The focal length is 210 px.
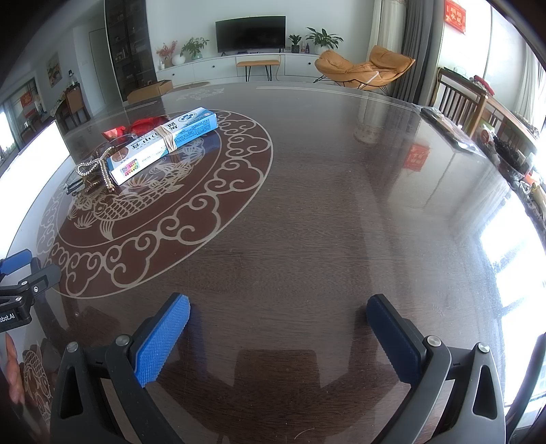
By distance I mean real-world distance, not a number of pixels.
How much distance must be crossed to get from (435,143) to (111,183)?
1.532ft

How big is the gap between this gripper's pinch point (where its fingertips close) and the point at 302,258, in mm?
27

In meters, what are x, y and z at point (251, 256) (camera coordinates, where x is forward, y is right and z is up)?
(0.134, -0.016, -0.014)

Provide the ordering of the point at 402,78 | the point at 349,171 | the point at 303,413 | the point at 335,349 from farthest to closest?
the point at 402,78, the point at 349,171, the point at 335,349, the point at 303,413

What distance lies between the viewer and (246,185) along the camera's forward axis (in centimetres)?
17.4

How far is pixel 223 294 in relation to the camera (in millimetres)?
119

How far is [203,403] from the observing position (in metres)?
0.080

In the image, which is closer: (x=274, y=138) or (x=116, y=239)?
(x=116, y=239)

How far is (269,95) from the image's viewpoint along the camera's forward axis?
0.332 m

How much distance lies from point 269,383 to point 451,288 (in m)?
0.144

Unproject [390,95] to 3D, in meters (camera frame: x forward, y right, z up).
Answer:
(1.842, 1.390, 1.681)

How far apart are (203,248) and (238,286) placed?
3.8 centimetres

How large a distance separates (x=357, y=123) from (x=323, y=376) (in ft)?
1.005

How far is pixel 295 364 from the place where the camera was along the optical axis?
0.095m

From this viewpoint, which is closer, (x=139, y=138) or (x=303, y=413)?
(x=303, y=413)

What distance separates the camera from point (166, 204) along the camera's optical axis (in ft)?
0.538

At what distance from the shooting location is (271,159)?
19.8cm

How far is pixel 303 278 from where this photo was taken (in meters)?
0.125

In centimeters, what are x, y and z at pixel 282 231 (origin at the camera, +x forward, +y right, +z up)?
(14.6, 0.4, 0.2)

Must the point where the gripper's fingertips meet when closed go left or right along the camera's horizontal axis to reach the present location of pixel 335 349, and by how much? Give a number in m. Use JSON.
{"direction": "right", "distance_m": 0.031}

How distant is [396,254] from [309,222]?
68 mm

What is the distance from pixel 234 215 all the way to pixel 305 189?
0.206 feet

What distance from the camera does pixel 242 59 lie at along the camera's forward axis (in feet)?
6.312

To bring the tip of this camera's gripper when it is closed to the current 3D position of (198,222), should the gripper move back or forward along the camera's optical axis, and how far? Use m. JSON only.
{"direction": "forward", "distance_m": 0.021}

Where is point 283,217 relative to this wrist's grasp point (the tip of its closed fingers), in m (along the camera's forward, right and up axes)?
(0.024, 0.005, 0.049)

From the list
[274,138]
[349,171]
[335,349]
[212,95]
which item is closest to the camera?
[335,349]

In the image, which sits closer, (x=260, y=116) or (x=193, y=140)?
(x=193, y=140)
